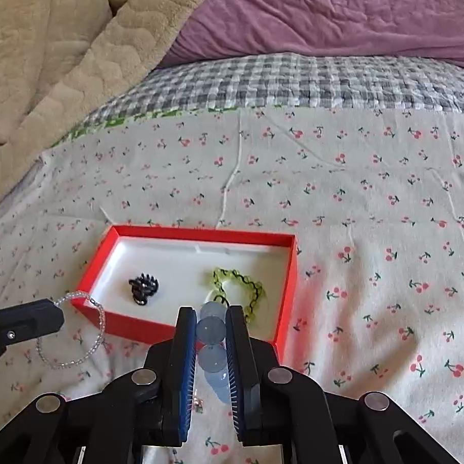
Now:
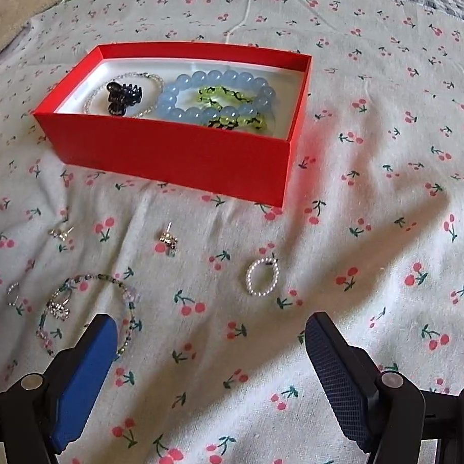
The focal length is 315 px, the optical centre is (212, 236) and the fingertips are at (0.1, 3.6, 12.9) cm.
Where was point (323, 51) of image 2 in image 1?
[310, 198]
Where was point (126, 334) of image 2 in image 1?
out of view
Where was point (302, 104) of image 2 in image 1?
[290, 279]
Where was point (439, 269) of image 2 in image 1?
[405, 404]
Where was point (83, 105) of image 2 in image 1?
[110, 286]
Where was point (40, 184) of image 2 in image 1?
[85, 351]
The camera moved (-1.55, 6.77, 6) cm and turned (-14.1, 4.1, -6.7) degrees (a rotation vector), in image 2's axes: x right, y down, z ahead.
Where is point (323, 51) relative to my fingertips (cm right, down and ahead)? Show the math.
Same point in image 1: (310, 198)
Lens distortion: too large to triangulate
Depth ≈ 24.6 cm
Right of the camera ≈ 10.4 cm
Down from the camera ≈ -17.3 cm
From the fingertips = (right, down, depth) − fingertips = (10.4, -17.3, 24.6) − (0.1, 3.6, 12.9) = (10.3, -20.9, 11.7) cm
If I closed now, would that point be between the fingertips? no
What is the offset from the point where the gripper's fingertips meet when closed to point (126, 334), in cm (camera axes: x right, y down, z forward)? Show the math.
Same point in image 1: out of view, so can't triangulate
Depth ≈ 16.5 cm
Right of the camera ≈ -4.8 cm
Down from the camera ≈ 5.5 cm
From the fingertips = (right, down, depth) − fingertips = (-4.8, 5.5, 16.5) − (0.1, 3.6, 12.9) = (-4.9, 1.9, 3.6) cm
If I closed now, would that point be between the fingertips? no
